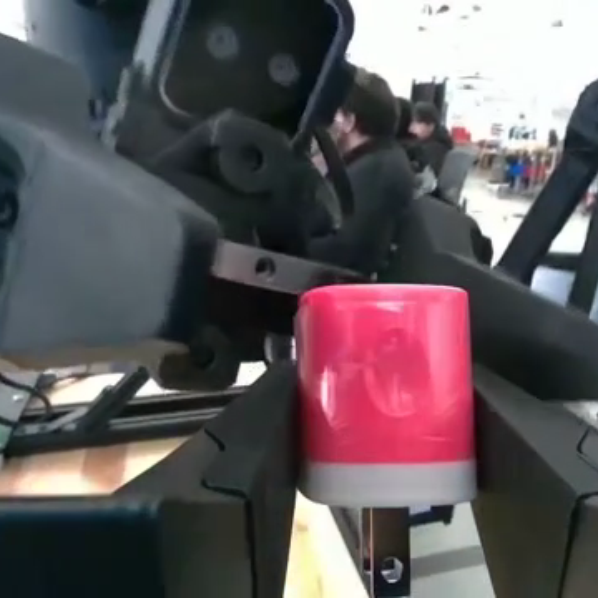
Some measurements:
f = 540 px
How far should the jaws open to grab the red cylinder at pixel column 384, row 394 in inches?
1.1
